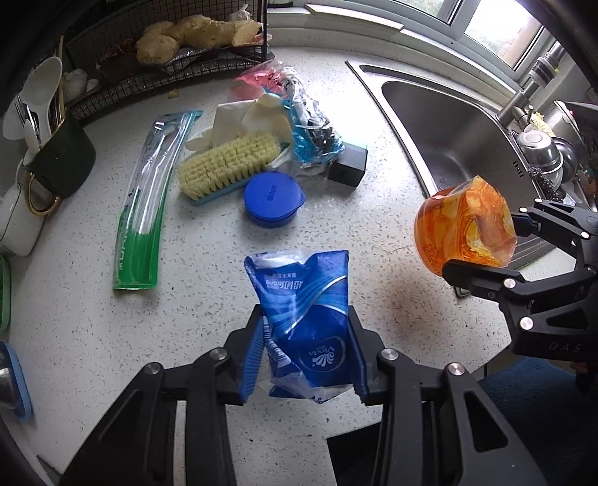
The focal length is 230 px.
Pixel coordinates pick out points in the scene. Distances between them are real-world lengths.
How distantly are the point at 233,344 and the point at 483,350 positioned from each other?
0.242 meters

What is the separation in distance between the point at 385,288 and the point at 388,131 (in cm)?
19.3

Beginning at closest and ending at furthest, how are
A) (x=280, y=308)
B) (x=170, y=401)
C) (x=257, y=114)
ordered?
(x=170, y=401), (x=280, y=308), (x=257, y=114)

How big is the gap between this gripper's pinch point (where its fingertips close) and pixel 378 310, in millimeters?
74

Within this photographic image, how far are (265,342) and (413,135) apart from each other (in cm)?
55.6

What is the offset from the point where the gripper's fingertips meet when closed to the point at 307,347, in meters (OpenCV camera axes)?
(0.002, 0.007, -0.035)

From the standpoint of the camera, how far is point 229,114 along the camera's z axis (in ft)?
0.548

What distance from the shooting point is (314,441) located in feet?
0.434

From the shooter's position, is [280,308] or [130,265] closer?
[280,308]

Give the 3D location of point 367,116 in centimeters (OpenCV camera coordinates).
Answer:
(8.1, -17.0, 24.6)

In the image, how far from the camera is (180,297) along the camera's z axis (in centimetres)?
15.6

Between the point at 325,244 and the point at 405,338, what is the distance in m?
0.103

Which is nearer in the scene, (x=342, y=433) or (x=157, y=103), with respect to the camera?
(x=342, y=433)

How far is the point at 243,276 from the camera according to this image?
0.168 m

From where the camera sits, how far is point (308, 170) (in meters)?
0.185

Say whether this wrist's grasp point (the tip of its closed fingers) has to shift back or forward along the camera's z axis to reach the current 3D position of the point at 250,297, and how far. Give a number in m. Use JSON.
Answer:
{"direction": "forward", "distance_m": 0.033}

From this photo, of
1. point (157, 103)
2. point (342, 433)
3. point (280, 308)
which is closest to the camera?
point (280, 308)

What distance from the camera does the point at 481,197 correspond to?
106mm

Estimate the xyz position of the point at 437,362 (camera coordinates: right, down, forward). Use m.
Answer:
(0.119, 0.098, 0.161)

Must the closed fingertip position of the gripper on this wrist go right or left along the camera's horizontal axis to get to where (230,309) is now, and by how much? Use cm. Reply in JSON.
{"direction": "left", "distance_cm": 5.3}

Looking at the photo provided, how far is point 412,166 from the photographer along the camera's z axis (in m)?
0.227

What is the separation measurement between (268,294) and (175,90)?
0.319 m

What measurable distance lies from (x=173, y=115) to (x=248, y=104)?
119 millimetres

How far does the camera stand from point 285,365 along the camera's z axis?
0.093 meters

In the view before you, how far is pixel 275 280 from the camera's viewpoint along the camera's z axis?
0.339 ft

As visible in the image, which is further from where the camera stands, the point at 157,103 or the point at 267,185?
the point at 157,103

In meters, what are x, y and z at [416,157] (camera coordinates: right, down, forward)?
(0.133, -0.110, 0.230)
